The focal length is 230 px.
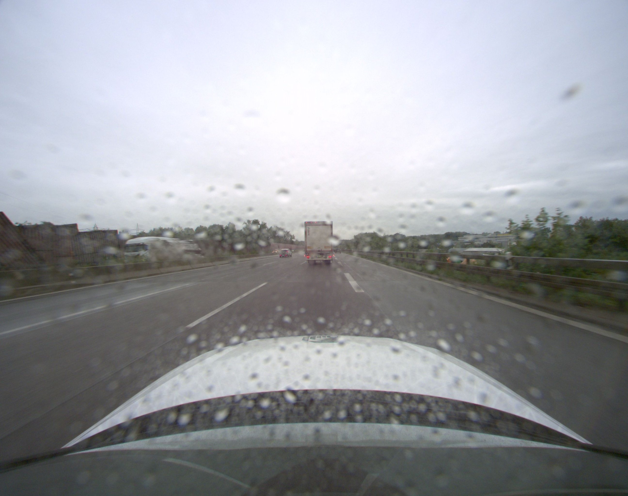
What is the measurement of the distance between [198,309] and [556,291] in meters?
9.41

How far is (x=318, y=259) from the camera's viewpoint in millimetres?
20599

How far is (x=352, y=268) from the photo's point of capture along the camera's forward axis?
17252 millimetres

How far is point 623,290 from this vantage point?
4.61 m

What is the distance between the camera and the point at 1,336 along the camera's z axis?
4.42 meters

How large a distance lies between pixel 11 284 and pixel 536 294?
16.8 m

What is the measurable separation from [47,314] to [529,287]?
13158 millimetres

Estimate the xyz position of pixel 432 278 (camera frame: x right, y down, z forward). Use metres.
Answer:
(5.37, 1.50, 11.09)

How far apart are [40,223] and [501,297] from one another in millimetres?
42424

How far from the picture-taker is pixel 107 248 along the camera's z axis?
3441 cm

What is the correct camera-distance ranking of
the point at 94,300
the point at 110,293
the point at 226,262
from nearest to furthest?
the point at 94,300 < the point at 110,293 < the point at 226,262

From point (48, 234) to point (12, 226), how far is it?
325 cm

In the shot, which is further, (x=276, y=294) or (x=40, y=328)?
(x=276, y=294)

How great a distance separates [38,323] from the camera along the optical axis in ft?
16.7

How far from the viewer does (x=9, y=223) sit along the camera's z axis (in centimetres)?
2380

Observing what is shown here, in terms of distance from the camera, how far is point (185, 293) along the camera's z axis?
838 cm

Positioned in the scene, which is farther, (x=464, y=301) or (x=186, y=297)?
(x=186, y=297)

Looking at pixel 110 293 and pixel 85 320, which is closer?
pixel 85 320

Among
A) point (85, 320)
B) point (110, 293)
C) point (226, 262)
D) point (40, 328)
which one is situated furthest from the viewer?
point (226, 262)

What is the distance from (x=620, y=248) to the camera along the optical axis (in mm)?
34538

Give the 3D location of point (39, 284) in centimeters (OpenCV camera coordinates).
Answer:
(-1060, 141, 892)

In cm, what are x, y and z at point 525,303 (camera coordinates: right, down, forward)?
(536, 145, 608)

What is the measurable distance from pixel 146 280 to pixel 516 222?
1929 centimetres
